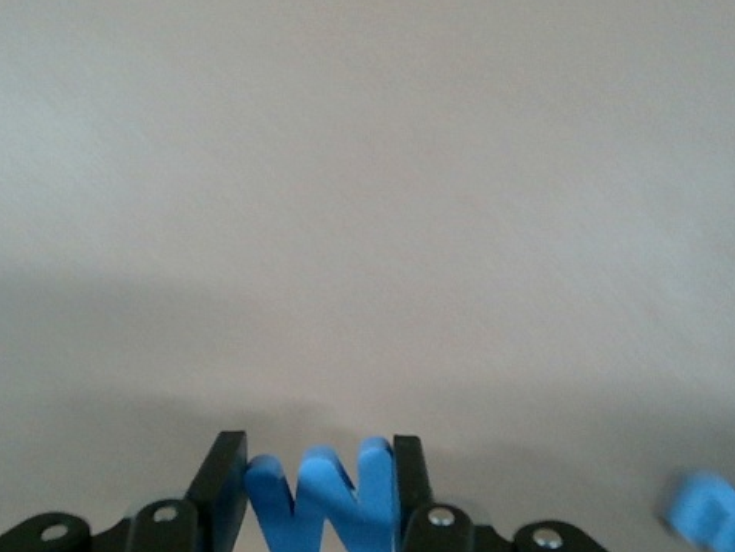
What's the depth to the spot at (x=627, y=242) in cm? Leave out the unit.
22.4
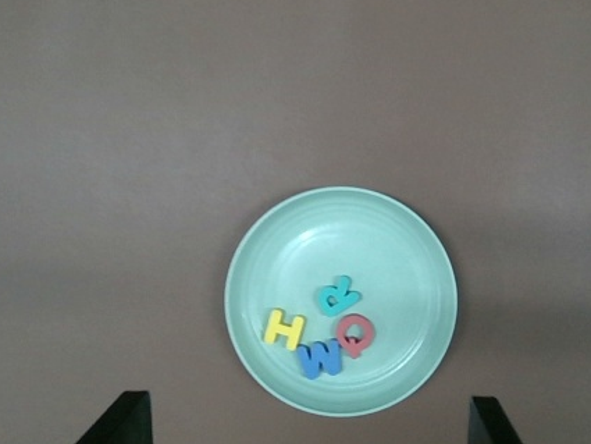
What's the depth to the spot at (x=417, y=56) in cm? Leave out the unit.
47.3
